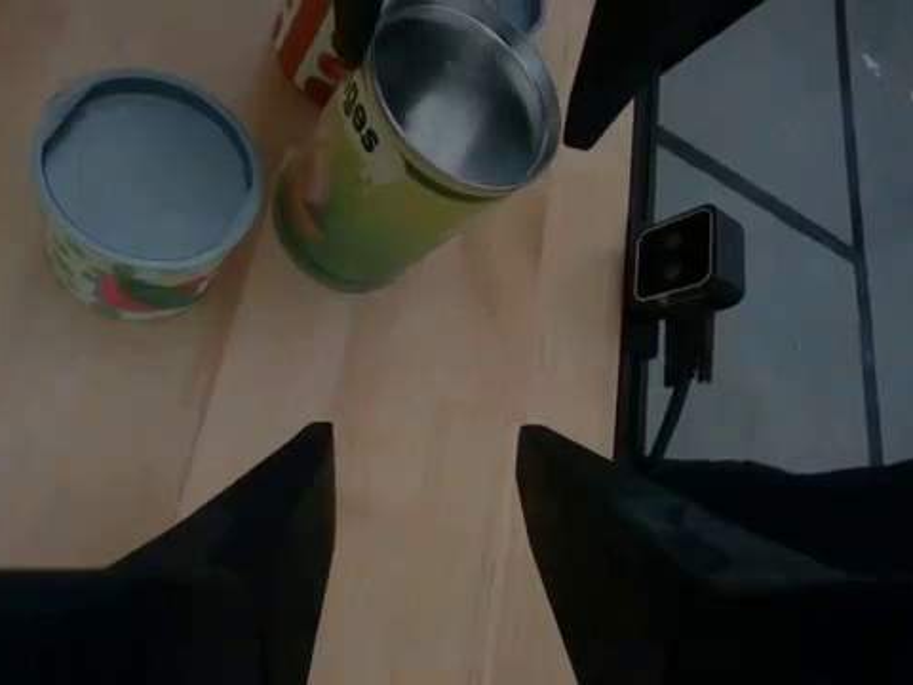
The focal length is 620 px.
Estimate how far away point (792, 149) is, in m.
2.13
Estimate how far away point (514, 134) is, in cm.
18.8
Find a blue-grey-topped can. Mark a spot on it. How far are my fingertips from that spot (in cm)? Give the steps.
Where the fingertips would meet: at (436, 456), depth ≈ 11.0 cm
Blue-grey-topped can: at (143, 153), depth ≈ 18.6 cm
Ahead = object depth - fingertip depth = 18.6 - 11.0 = 7.6 cm
Right of the fingertips ≈ -8.2 cm
Down from the fingertips ≈ -7.8 cm
Distance = √(ahead² + right² + down²) = √(7.6² + (-8.2)² + (-7.8)²) = 13.6 cm
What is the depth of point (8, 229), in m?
0.21
